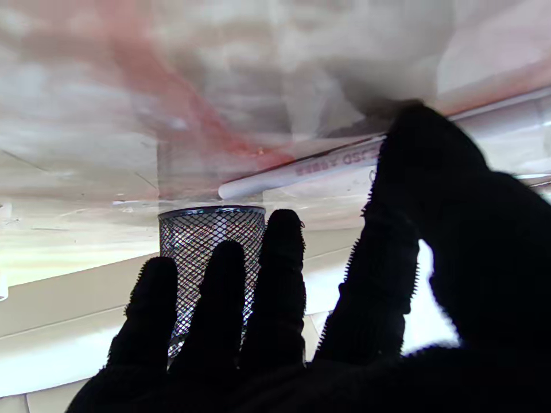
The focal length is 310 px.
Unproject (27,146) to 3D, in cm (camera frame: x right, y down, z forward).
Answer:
(-6.8, -1.6, 8.3)

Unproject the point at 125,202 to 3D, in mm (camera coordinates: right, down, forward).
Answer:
(-80, -2, 165)

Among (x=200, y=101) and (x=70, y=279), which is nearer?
(x=200, y=101)

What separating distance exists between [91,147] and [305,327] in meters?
0.47

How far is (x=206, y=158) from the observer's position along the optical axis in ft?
0.35

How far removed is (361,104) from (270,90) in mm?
25

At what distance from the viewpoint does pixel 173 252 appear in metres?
0.22

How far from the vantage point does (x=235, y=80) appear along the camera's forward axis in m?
0.06

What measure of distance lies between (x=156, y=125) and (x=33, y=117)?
0.03m

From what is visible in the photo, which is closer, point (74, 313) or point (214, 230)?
point (214, 230)

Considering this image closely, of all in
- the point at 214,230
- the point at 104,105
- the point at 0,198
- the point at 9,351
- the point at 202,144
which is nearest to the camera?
the point at 104,105

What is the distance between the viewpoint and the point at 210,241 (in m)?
0.21

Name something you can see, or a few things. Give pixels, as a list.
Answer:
- mesh holder (210, 237)

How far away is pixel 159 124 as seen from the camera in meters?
0.08

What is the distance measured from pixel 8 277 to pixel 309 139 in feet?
1.56

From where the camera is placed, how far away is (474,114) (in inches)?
3.44

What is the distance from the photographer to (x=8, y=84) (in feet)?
0.18

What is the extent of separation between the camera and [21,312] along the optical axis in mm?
379
